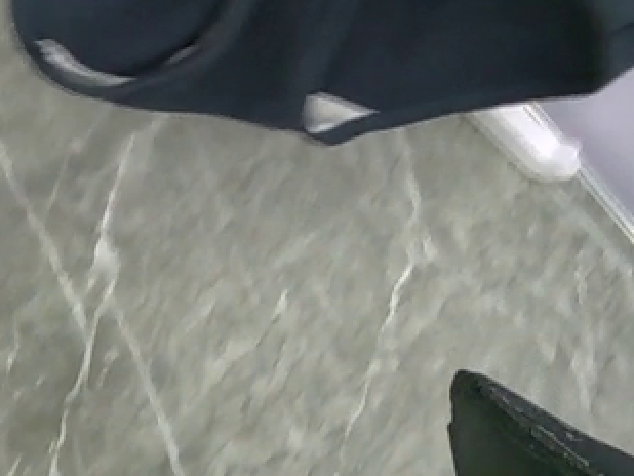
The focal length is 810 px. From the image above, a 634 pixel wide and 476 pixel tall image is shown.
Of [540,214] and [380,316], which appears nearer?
[380,316]

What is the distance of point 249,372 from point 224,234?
0.08 meters

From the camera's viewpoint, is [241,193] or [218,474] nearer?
[218,474]

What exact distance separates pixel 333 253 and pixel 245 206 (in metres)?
0.06

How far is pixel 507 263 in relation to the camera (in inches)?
22.15

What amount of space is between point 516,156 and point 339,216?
6.85 inches

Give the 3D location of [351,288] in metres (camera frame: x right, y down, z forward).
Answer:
(0.020, 0.031, 0.486)

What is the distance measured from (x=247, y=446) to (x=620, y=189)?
0.43 meters

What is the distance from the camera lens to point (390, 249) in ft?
1.69

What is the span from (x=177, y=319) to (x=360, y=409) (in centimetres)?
11.6

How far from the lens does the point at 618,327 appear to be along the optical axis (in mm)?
589

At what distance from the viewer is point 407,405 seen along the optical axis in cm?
46.8

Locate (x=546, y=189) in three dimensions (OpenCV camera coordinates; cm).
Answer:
(17.0, -3.5, 62.0)

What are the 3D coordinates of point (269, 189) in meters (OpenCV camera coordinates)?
(-0.029, -0.029, 0.490)

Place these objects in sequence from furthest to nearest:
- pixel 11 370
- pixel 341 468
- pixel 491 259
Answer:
pixel 491 259 → pixel 341 468 → pixel 11 370

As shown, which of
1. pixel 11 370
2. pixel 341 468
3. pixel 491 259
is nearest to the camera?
pixel 11 370

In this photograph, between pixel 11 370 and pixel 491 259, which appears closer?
pixel 11 370

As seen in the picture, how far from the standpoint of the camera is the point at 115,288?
1.347ft

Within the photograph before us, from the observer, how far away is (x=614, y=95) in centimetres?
66.2

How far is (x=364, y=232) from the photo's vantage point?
1.679 ft

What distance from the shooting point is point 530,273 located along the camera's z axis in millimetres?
569

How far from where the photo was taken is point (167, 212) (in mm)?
447

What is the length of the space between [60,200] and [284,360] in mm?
148
